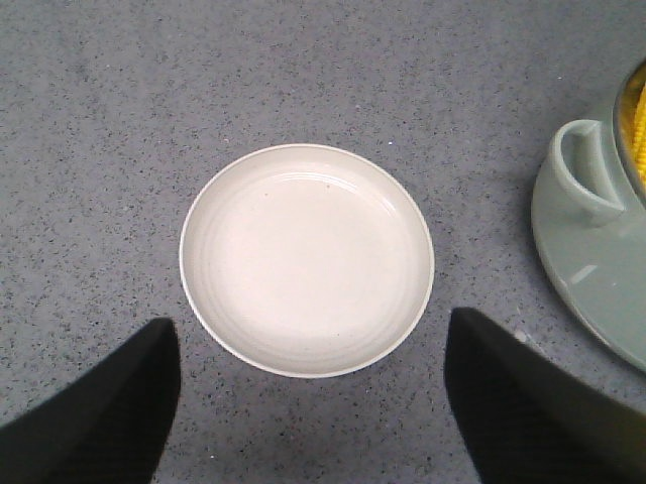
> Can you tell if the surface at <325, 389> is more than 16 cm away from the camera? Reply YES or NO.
YES
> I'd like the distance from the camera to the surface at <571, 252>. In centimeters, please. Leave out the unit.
36.1
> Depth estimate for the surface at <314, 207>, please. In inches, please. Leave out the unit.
16.6
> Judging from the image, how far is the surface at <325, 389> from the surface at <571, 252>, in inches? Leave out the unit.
7.9
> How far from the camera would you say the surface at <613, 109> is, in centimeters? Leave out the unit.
33.7
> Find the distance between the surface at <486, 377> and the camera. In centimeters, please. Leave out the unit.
9.9
